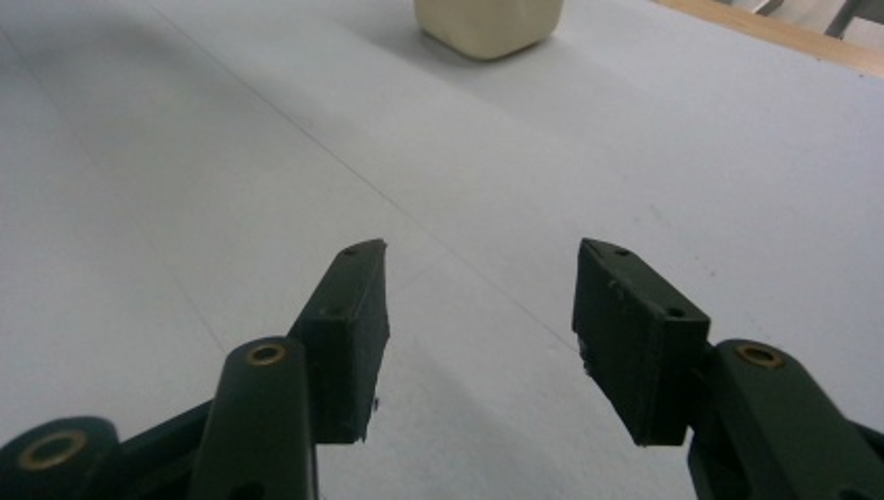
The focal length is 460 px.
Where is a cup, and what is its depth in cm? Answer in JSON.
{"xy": [490, 28], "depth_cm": 26.7}
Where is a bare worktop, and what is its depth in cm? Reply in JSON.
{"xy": [190, 209], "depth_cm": 20.6}
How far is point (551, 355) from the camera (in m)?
0.161
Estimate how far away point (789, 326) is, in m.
0.170
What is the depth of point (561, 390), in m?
0.153
